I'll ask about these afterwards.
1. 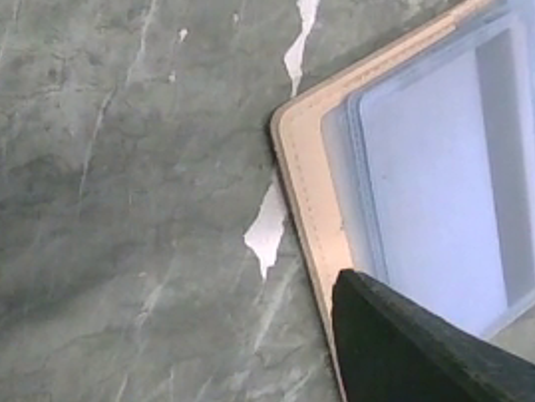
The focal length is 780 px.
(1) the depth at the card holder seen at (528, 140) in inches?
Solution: 8.9 inches.
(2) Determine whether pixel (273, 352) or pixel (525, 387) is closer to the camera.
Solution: Pixel (525, 387).
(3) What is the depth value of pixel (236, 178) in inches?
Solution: 7.3 inches.
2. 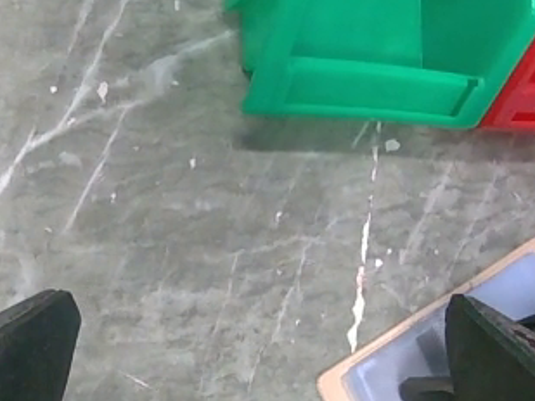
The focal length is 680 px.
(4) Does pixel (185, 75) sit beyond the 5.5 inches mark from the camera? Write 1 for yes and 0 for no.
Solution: 1
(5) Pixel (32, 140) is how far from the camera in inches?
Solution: 11.0 inches.
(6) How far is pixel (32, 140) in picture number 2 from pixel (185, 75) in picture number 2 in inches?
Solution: 2.9 inches.
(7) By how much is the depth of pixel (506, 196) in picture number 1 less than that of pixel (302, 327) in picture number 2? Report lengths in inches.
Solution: 3.5 inches.
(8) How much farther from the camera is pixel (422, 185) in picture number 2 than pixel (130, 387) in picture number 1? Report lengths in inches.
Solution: 6.5 inches.
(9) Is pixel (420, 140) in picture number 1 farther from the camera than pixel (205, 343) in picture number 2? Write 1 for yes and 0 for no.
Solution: 0
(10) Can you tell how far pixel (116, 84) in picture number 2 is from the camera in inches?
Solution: 11.6 inches.
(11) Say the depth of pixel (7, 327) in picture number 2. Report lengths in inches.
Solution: 4.5 inches.
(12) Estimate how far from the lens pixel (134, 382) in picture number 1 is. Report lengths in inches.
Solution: 7.4 inches.
